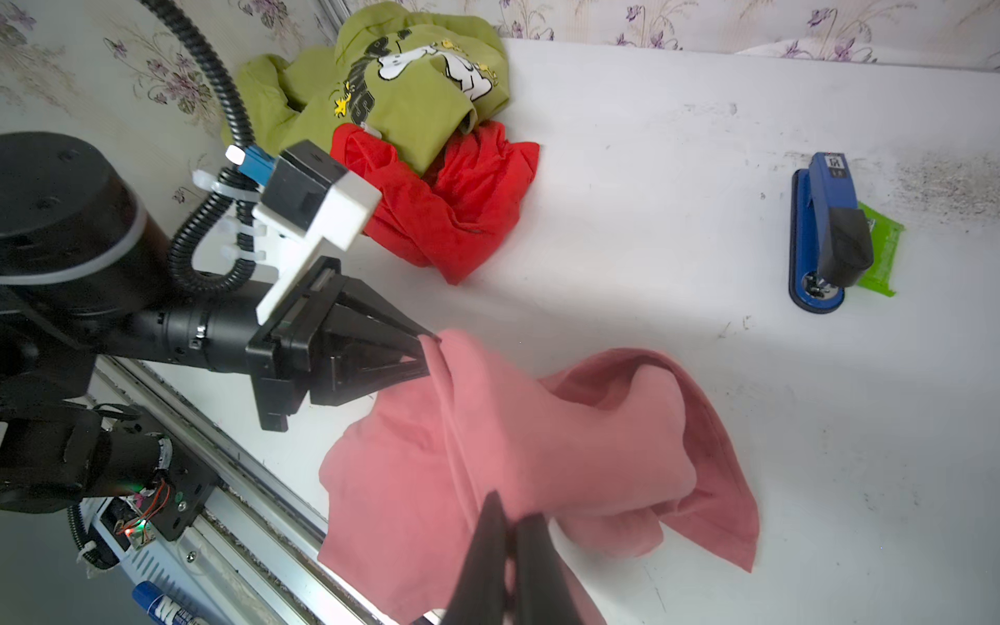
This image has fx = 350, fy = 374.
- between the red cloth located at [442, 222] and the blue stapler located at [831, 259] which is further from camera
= red cloth
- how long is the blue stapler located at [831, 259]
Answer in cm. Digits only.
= 15.0
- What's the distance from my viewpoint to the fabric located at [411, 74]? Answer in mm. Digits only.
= 413
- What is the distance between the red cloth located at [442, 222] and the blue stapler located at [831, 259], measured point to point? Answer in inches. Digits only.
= 14.0
